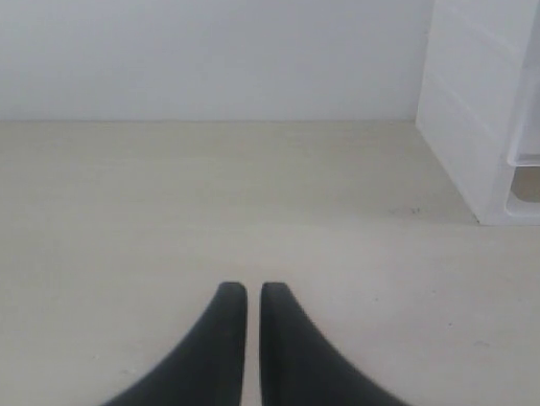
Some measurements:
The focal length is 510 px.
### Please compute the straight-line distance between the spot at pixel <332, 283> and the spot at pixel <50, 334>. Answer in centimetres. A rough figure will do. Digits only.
20

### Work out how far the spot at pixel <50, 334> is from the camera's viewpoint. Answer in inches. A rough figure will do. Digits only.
14

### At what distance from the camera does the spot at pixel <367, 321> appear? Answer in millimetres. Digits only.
357

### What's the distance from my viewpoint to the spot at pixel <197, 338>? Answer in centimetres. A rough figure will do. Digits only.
9

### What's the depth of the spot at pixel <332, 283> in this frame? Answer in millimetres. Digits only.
390

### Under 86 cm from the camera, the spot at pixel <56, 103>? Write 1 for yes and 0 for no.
1

